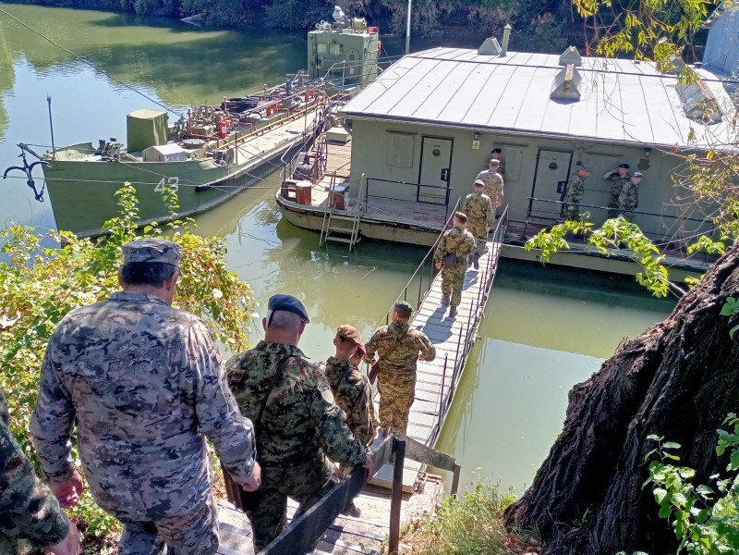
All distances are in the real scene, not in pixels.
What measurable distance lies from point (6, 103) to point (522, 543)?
28560 mm

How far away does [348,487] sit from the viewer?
3.44 m

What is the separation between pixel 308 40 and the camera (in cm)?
2735

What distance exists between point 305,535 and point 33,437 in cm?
127

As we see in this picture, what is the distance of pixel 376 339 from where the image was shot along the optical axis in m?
6.69

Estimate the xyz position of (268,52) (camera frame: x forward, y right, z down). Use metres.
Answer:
(41.91, -6.40, -14.22)

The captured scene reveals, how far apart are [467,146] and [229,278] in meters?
10.2

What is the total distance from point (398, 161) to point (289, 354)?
12.8m

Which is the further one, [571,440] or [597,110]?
[597,110]

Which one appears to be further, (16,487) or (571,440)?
(571,440)

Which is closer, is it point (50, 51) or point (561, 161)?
point (561, 161)

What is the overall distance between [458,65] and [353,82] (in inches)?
342

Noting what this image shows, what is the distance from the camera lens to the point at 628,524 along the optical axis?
347 cm

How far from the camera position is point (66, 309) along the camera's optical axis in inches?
181

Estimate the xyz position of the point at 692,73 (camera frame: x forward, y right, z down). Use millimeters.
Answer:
(5363, 2566, -1620)

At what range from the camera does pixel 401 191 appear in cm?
1592

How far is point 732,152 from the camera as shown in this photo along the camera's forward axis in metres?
6.35

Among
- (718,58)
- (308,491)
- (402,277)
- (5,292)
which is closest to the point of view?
(308,491)

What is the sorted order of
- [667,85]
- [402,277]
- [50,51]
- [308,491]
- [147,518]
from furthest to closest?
[50,51]
[667,85]
[402,277]
[308,491]
[147,518]

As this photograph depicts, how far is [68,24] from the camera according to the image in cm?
4781

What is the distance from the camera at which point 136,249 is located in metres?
2.61

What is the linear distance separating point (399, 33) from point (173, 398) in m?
47.9

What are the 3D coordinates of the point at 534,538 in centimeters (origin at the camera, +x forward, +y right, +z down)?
(417, 102, 162)
